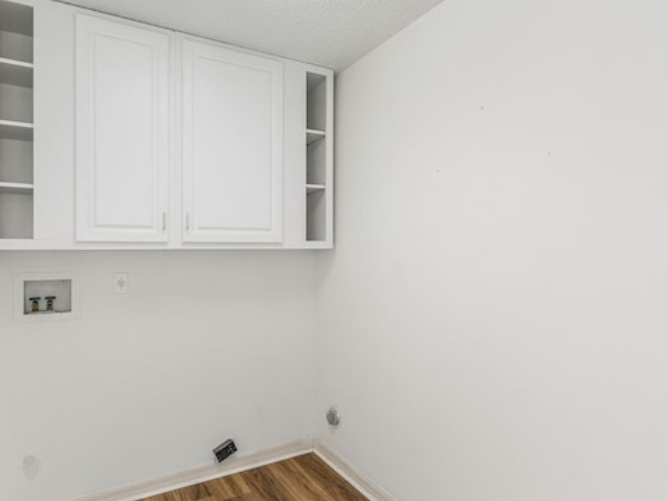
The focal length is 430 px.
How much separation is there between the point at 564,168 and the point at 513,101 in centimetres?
33

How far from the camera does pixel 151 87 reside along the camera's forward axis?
1965 mm

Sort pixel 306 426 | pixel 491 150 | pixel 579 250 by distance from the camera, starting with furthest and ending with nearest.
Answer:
pixel 306 426 → pixel 491 150 → pixel 579 250

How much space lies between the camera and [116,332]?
2.12m

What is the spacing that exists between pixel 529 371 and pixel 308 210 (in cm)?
163

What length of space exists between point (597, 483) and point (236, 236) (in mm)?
1750

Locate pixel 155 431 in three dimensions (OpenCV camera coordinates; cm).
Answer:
(-97, 98, 222)

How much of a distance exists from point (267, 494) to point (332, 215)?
5.21 feet

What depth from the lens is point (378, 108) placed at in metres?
2.26

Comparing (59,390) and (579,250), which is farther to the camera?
(59,390)

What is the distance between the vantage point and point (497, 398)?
1.65m

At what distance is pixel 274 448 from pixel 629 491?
1875mm

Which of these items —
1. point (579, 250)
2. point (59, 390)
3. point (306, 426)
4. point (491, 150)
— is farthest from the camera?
point (306, 426)

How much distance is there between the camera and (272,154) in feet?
7.56

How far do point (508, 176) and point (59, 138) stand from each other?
1.85 metres

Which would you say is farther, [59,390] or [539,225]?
[59,390]

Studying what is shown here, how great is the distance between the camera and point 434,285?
1.92 m

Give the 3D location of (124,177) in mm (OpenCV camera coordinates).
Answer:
(-969, -333, 1906)

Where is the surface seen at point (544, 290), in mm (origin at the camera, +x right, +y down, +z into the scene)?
(712, 139, 1498)

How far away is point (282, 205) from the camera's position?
2336mm

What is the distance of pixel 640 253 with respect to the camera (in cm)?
125

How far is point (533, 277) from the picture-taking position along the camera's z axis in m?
1.53

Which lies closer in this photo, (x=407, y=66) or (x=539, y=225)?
(x=539, y=225)
